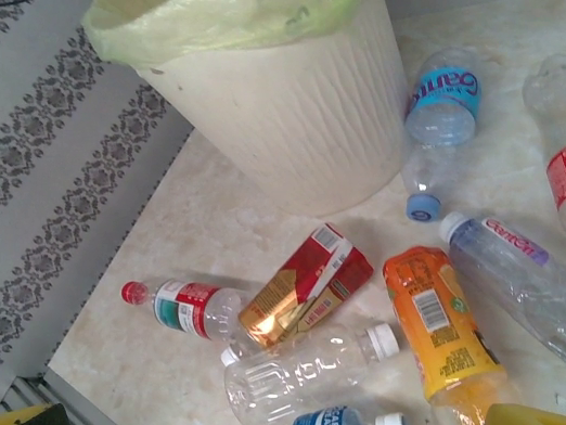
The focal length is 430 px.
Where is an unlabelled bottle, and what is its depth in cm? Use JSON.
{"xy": [269, 387], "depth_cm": 38.2}
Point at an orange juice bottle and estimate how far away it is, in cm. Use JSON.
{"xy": [464, 378], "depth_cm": 30.3}
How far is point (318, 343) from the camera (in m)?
0.383
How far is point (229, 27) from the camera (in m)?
0.314
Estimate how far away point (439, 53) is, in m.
0.467
